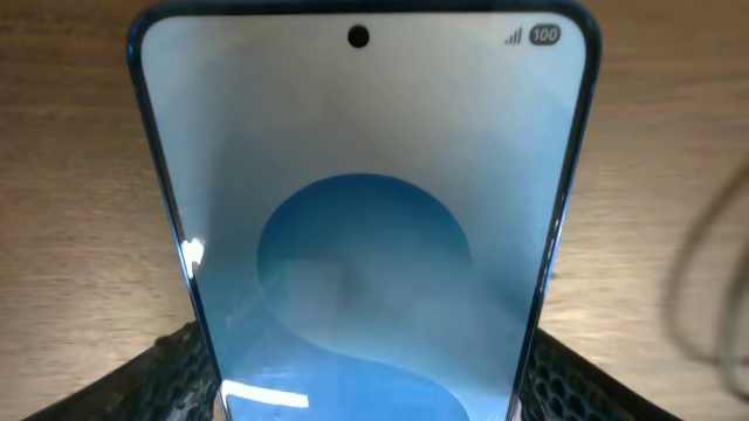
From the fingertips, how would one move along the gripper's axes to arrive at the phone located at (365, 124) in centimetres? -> left 0.1, up 5.8 and back 0.9
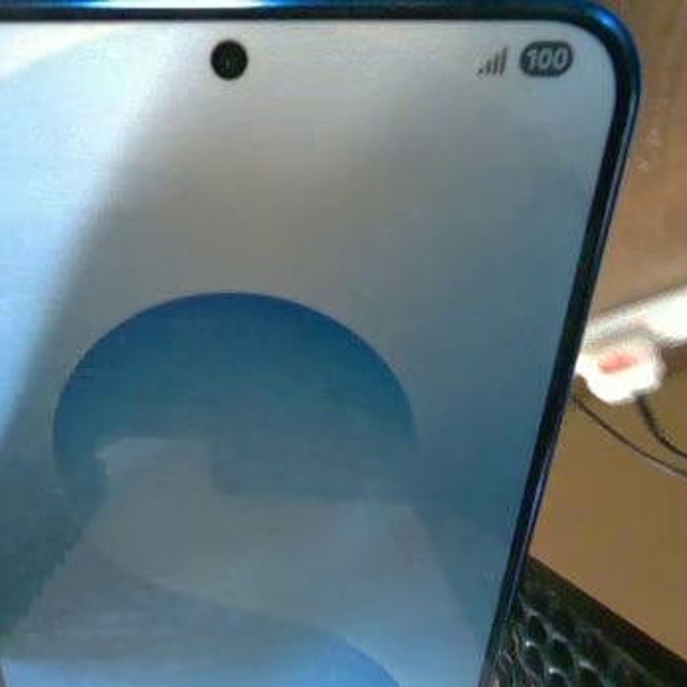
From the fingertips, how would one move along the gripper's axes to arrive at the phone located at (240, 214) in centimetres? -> left 0.0, up 5.7 and back 0.7
